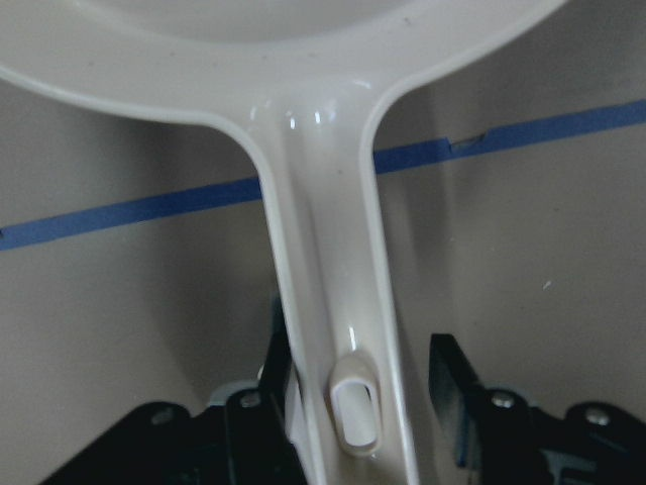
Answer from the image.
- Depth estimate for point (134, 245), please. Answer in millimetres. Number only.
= 196
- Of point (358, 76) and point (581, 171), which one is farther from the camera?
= point (581, 171)
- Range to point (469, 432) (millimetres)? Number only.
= 102
